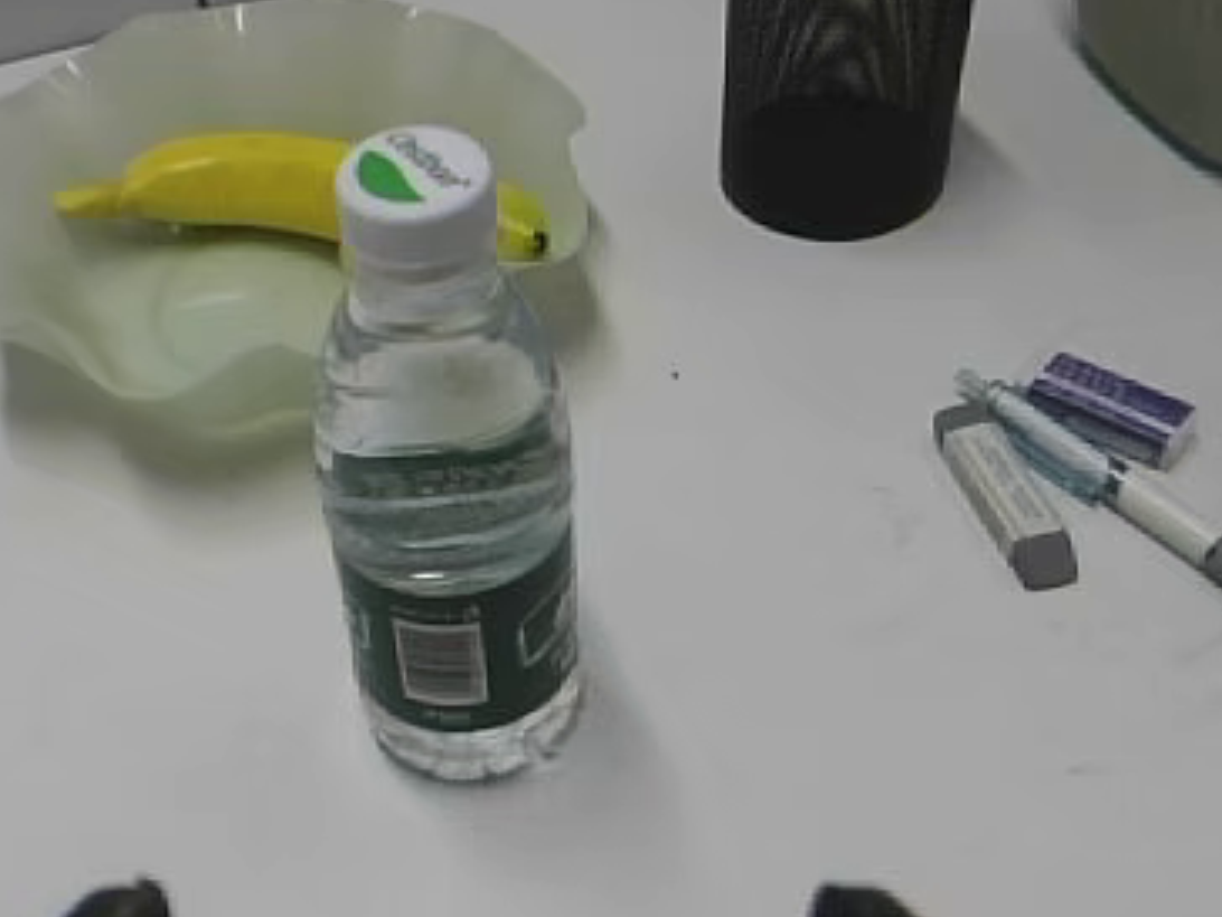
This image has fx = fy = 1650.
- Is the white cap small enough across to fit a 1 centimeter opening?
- no
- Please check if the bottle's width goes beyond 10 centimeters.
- no
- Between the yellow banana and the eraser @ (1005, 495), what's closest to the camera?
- The eraser is in front.
